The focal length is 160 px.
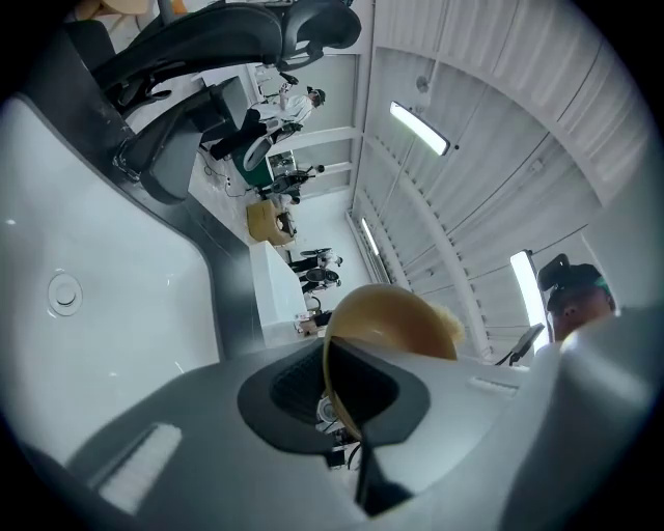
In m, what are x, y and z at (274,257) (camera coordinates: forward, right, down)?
(1.483, -0.525, -0.034)

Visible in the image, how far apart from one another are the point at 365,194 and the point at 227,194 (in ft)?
11.721

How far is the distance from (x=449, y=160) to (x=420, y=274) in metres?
2.111

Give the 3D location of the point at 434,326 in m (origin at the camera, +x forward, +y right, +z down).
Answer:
(0.127, 0.101, 0.062)

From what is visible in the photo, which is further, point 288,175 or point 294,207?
point 294,207

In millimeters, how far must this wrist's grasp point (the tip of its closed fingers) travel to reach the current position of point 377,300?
51

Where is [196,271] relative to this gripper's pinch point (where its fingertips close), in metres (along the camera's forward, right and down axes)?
(0.134, -0.255, -0.035)

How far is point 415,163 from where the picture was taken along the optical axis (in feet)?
7.089

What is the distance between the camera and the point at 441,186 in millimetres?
1834

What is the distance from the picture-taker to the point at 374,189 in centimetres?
374.5

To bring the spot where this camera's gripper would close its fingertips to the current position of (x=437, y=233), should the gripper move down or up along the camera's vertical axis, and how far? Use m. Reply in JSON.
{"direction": "up", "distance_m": 0.459}

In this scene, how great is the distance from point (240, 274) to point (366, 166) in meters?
4.328

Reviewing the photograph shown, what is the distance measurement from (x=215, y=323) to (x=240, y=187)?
9.616ft

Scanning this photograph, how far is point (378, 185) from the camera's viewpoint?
3468 millimetres

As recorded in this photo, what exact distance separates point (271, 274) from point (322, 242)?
321.3 cm

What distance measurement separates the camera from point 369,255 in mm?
4351

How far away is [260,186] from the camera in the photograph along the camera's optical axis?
316.3 centimetres

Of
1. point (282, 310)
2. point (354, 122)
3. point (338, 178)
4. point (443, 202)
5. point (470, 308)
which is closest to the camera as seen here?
point (282, 310)

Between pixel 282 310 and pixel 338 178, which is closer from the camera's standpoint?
pixel 282 310

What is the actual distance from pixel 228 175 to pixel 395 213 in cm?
323.2

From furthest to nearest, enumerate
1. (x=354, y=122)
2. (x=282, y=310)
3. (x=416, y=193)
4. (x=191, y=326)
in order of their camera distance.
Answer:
(x=354, y=122) → (x=416, y=193) → (x=282, y=310) → (x=191, y=326)

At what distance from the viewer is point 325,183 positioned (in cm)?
425.9

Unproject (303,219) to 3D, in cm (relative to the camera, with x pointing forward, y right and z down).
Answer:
(444.2, -72.3, -121.9)

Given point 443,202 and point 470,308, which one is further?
point 443,202

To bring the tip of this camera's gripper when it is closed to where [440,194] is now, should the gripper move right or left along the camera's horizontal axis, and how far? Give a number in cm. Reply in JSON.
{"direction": "right", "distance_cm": 162.4}

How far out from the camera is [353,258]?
4.355m

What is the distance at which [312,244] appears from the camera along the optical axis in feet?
14.351
